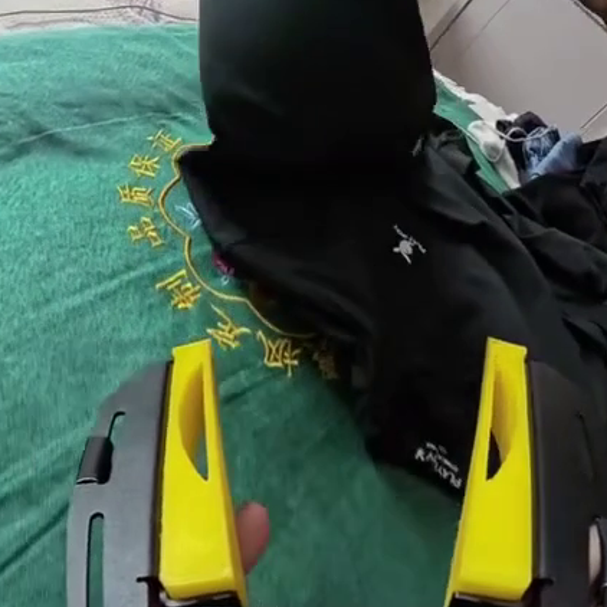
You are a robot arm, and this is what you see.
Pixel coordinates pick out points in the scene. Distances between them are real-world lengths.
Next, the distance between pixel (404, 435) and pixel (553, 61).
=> approx. 2.703m
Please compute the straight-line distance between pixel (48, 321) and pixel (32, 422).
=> approx. 0.064m
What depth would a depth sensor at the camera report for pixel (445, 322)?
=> approx. 0.397m
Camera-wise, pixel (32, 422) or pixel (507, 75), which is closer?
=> pixel (32, 422)
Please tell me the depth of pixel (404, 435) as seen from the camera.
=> approx. 0.297m
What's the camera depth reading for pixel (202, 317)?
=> approx. 0.288m
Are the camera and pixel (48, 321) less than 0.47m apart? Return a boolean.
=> true
